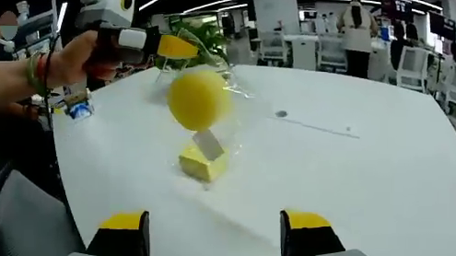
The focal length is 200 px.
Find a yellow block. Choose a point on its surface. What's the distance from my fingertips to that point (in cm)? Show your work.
Where the fingertips would meet: at (230, 207), depth ≈ 12.8 cm
Yellow block: at (195, 165), depth ≈ 38.6 cm
Forward = object depth − fingertip depth = 38.6 − 12.8 = 25.8 cm
Right of the fingertips ≈ -4.8 cm
Down from the fingertips ≈ 1.9 cm
Straight-line distance = √(forward² + right² + down²) = √(25.8² + (-4.8)² + 1.9²) = 26.3 cm
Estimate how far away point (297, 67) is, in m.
2.919
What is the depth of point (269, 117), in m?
0.579
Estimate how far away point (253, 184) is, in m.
0.352
